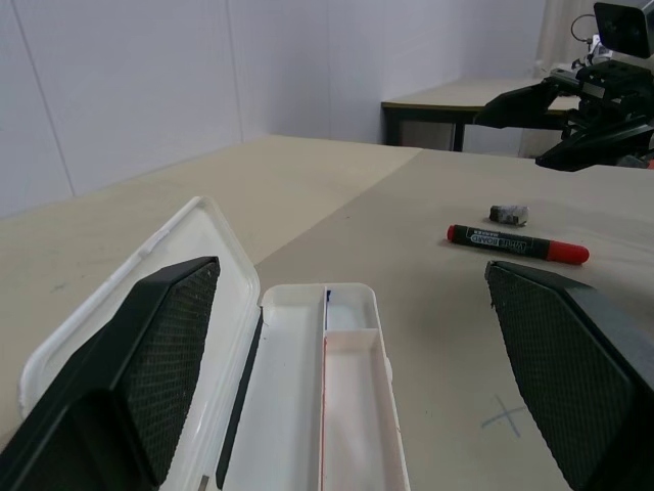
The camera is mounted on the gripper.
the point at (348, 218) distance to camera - 20.8 inches
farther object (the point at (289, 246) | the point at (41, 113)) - the point at (41, 113)
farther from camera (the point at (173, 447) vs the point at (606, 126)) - the point at (606, 126)
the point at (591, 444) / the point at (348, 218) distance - 18.5 inches
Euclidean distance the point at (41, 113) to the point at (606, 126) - 26.5 inches
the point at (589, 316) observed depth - 2.6 inches
